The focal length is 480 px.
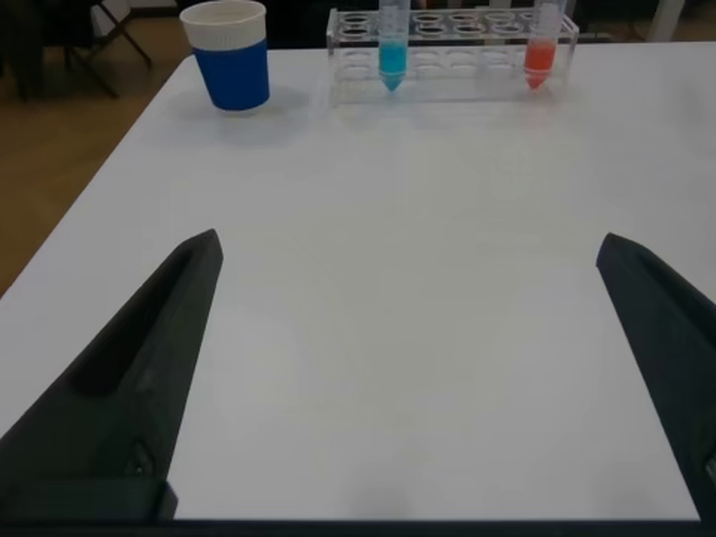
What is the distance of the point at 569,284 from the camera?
0.306m

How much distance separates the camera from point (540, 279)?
1.013ft

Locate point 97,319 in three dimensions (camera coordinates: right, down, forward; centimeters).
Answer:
(-16.0, 3.2, 30.0)

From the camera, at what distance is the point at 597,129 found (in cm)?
44.6

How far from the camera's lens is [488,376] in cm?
25.9

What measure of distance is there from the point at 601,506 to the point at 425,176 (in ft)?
0.876

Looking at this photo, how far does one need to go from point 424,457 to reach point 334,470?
0.141 feet

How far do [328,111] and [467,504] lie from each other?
1.279 feet

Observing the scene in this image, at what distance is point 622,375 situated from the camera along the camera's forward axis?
256mm

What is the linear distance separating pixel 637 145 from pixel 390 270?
27.5 cm

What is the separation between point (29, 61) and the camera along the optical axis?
6.533ft

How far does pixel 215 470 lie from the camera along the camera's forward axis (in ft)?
0.751

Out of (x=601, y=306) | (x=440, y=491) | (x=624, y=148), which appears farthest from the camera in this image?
(x=624, y=148)

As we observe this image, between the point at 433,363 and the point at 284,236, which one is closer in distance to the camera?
the point at 433,363

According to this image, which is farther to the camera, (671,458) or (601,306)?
(601,306)

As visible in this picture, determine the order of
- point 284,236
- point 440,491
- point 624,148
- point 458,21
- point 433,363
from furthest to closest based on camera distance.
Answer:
point 458,21 → point 624,148 → point 284,236 → point 433,363 → point 440,491

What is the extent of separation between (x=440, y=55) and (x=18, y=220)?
5.135 feet

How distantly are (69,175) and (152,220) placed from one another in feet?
5.464

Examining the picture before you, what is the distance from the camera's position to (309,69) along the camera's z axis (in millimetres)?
564

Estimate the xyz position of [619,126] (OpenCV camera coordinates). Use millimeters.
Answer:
(249, -135, 447)

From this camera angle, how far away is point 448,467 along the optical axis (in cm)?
22.5

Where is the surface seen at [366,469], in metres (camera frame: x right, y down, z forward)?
(0.004, 0.094, 0.227)

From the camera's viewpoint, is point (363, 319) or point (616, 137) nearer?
point (363, 319)
